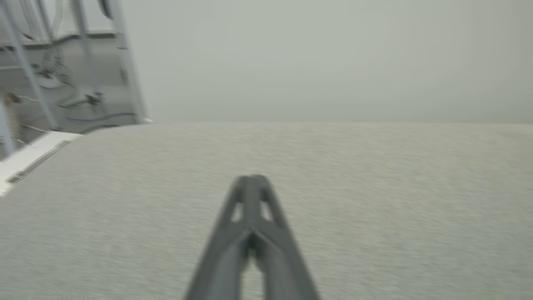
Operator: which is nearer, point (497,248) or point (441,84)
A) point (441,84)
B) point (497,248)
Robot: B
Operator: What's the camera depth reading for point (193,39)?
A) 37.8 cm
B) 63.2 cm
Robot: B
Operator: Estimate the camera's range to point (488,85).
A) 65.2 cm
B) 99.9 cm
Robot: A
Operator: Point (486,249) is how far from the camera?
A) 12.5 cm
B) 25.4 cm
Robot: B
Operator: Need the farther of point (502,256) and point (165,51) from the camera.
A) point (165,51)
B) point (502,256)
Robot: A
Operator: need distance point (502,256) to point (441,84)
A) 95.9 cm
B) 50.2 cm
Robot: B
